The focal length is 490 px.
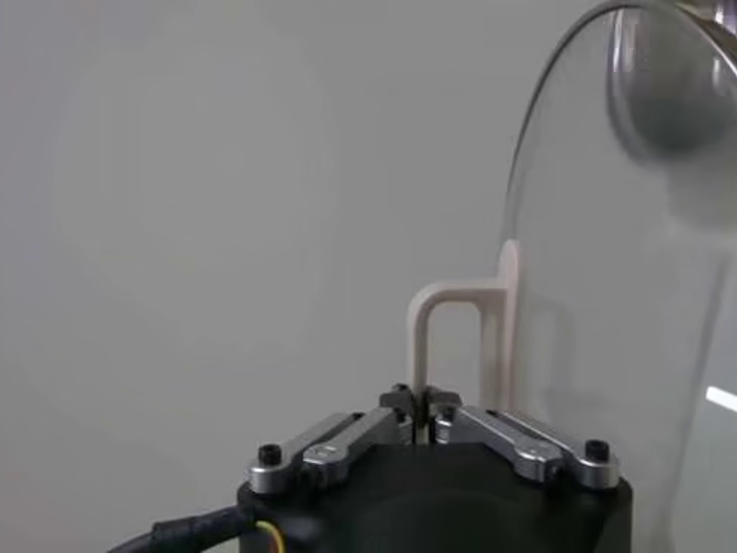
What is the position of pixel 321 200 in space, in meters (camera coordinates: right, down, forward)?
(-0.052, -0.086, 0.565)

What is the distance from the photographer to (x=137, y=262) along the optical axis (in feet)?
1.966

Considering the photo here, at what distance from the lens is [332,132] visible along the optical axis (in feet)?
1.806

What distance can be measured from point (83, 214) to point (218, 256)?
0.547 ft

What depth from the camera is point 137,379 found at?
0.629 metres

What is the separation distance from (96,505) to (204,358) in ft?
0.877

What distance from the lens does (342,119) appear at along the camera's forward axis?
546mm

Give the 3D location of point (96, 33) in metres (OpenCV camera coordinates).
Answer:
(-0.298, -0.266, 0.554)

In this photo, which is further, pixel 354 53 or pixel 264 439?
pixel 264 439

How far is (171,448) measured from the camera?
2.102 feet

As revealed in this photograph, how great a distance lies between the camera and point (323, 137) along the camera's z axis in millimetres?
552

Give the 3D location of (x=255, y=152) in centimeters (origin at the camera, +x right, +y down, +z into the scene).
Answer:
(-12.6, -13.9, 56.3)

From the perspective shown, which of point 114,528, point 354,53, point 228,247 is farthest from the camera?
point 114,528

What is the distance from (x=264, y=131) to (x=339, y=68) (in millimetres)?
108

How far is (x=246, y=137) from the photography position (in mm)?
561

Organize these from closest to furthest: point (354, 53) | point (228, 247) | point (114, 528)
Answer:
1. point (354, 53)
2. point (228, 247)
3. point (114, 528)

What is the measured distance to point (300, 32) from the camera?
535 mm

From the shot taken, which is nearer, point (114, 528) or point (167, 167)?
point (167, 167)

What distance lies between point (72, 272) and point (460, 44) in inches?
20.50

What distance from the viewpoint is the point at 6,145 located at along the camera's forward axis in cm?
58.5

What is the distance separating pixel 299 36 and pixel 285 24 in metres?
0.019

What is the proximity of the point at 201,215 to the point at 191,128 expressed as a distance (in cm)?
9.8
